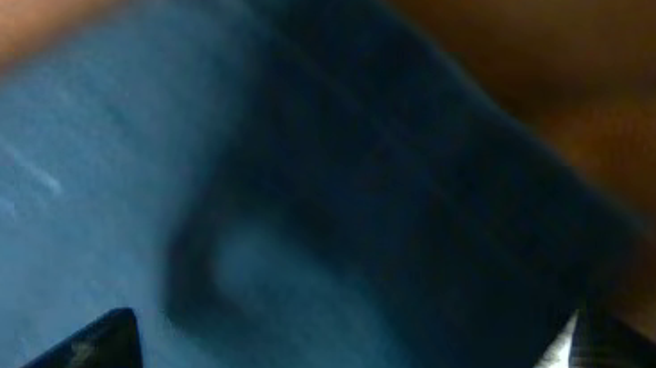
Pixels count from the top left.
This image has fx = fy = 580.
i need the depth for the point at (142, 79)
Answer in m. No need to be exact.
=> approximately 0.13 m
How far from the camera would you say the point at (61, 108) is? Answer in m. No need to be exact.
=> approximately 0.14 m
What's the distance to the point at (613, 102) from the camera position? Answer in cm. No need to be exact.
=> approximately 9 cm
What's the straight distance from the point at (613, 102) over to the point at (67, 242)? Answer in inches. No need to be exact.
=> approximately 5 in
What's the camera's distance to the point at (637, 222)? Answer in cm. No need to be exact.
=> approximately 9 cm
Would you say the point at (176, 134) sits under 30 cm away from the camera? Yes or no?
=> yes
